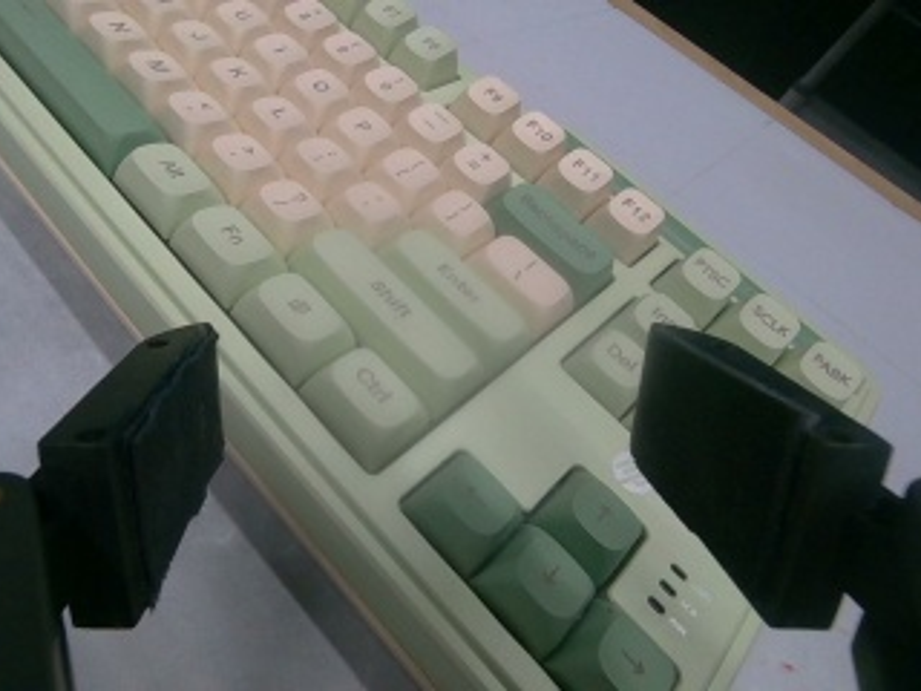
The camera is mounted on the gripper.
To slide the green space bar to the nearest side edge of the photo, which way should it move, right or left? Left
To move the green space bar closer to the middle of the picture, which way would it have to go, left or right? Right
With y pointing up, when moving the mouse from the Ctrl key at (364, 404) to the green space bar, is the vertical offset negative or positive? Positive
